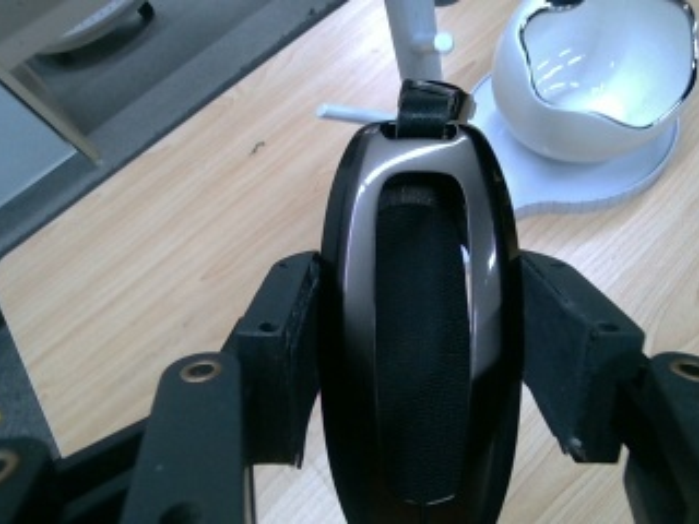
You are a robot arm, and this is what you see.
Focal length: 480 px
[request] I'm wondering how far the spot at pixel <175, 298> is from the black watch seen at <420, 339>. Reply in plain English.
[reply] Just about 35.4 centimeters.
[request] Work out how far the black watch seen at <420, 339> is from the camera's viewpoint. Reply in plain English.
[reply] Around 9.3 centimeters.
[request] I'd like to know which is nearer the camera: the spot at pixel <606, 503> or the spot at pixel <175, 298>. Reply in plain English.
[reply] The closer one is the spot at pixel <606, 503>.
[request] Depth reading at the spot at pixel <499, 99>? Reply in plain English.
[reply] Around 34.1 centimeters.
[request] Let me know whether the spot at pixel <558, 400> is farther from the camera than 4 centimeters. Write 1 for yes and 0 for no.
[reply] 1
